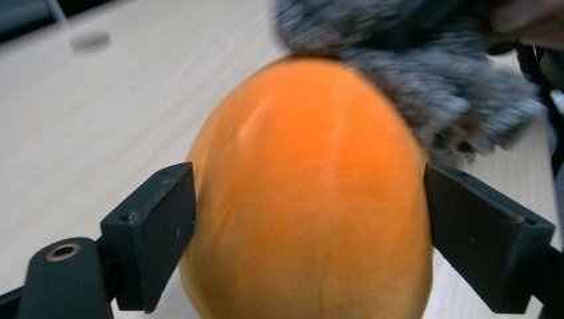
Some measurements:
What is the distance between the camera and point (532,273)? 2.5 inches or so.
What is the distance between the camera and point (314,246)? 3.0 inches or so.
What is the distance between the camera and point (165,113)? 10.8 inches or so.
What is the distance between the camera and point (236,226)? 3.3 inches or so.
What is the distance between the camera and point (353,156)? 3.2 inches or so.
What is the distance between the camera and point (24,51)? 14.4 inches or so.
